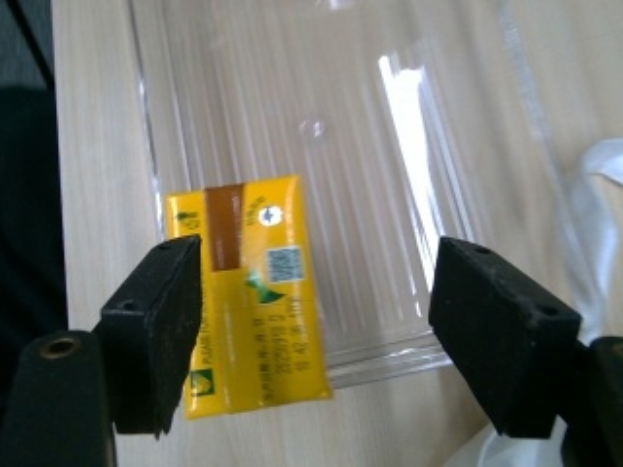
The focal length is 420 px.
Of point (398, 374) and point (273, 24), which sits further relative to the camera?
point (273, 24)

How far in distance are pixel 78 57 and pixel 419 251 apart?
8.85 inches

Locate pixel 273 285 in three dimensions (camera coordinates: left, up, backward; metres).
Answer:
(0.011, -0.015, -0.121)

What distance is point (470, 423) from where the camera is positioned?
0.733ft

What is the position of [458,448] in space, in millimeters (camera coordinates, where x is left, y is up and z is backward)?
(-74, -109, -220)

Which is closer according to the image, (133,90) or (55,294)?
(133,90)

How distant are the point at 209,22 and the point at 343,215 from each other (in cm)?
14.0

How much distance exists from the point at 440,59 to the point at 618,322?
178 millimetres

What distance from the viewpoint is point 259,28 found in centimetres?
24.9

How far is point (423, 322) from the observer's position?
0.755ft

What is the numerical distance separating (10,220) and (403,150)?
26.6 cm

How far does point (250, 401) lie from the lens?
0.118 meters

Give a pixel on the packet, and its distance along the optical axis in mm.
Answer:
[254, 292], 120 mm

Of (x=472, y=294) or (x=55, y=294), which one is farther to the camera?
(x=55, y=294)

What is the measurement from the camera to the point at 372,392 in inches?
8.71

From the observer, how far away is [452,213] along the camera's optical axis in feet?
0.800

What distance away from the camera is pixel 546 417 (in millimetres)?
75

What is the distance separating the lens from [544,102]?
0.264 m
